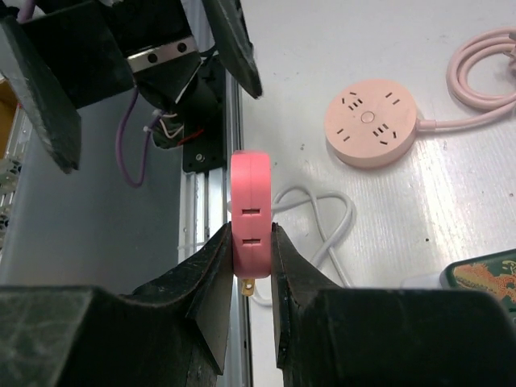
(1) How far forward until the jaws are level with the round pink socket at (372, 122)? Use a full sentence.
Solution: The forward distance from the fingertips along the tool axis to the round pink socket at (372, 122) is 20 cm.
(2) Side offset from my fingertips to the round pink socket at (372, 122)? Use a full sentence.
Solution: The left/right displacement of the round pink socket at (372, 122) relative to the tool tip is 12 cm right.
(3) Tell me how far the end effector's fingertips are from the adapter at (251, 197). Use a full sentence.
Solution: Distance from the claw tips to the adapter at (251, 197) is estimated at 3 cm.
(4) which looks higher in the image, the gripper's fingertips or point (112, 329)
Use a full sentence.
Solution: The gripper's fingertips are higher in the image.
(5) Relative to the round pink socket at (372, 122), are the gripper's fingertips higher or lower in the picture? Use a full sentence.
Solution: In the picture, the gripper's fingertips appear lower than the round pink socket at (372, 122).
